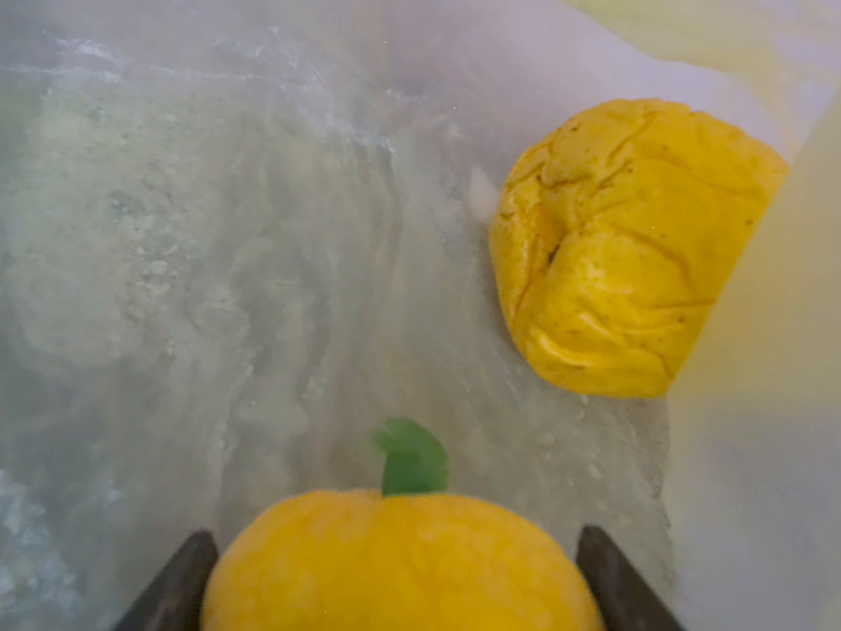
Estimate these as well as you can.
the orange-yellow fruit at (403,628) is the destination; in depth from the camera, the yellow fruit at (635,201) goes closer
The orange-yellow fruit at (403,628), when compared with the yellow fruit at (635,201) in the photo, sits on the left.
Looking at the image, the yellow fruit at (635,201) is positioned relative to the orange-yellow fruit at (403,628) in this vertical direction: up.
